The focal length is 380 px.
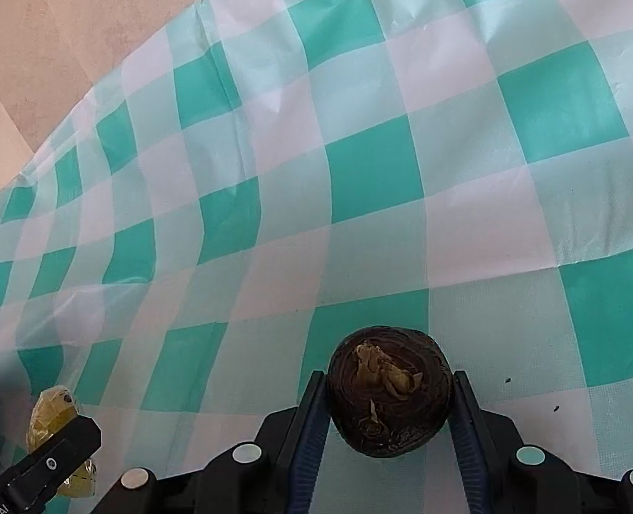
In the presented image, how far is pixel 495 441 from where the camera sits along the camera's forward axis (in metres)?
0.075

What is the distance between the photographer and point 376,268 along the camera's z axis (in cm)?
18.4

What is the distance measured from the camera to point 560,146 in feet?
0.495

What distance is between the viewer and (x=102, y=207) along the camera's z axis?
0.342 metres

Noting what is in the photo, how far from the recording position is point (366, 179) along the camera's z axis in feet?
0.715

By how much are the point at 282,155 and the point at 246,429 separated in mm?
177

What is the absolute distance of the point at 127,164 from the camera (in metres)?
0.319

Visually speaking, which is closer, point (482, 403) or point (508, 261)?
point (482, 403)

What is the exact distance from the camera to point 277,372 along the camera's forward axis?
16.9 centimetres

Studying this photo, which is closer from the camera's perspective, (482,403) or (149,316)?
(482,403)

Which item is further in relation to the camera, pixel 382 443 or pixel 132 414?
pixel 132 414

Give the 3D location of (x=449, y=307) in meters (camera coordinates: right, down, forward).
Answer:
(0.054, 0.020, 0.149)

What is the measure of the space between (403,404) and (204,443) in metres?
0.111

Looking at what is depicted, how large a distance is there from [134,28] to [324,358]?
2.703 ft

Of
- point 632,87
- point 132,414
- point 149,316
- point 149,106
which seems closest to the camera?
point 632,87

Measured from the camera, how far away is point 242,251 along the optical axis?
255mm

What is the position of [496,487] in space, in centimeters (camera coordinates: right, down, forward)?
(3.6, 4.8, 6.2)

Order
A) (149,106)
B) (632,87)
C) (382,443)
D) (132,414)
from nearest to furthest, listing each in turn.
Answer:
(382,443) < (632,87) < (132,414) < (149,106)

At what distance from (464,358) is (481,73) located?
156mm

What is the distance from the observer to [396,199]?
20.4cm

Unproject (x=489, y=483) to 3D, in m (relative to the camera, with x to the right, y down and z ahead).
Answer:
(0.034, 0.047, 0.063)

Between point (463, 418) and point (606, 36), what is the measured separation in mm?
198

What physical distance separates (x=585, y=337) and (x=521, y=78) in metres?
0.137
